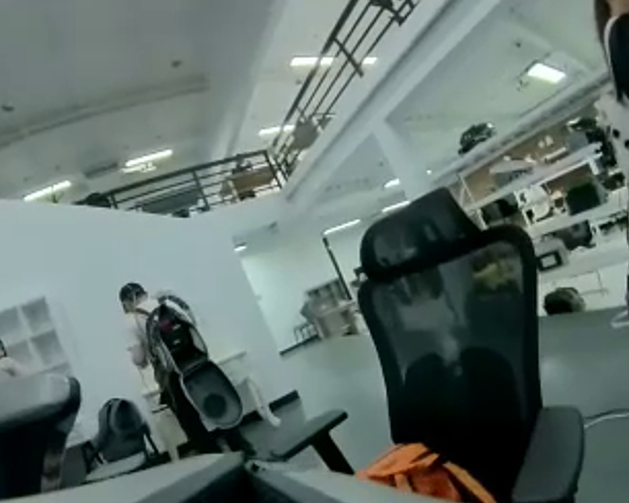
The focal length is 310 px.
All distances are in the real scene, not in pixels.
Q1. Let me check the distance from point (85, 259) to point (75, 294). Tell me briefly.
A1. Roughly 1.2 feet.

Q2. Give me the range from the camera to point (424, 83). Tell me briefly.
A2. Point (424, 83) sits about 9.3 feet away.

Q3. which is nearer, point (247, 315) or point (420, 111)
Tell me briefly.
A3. Point (247, 315) is closer.

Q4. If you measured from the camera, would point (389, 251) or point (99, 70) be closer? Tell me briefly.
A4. Point (389, 251), it seems.

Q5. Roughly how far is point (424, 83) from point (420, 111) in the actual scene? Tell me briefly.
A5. Around 2.8 feet, point to point.

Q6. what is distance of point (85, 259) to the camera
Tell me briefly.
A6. Point (85, 259) sits about 7.8 feet away.

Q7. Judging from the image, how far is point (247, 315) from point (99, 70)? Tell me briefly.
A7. 16.3 feet or so.

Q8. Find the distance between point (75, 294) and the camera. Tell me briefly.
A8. Around 7.3 feet.

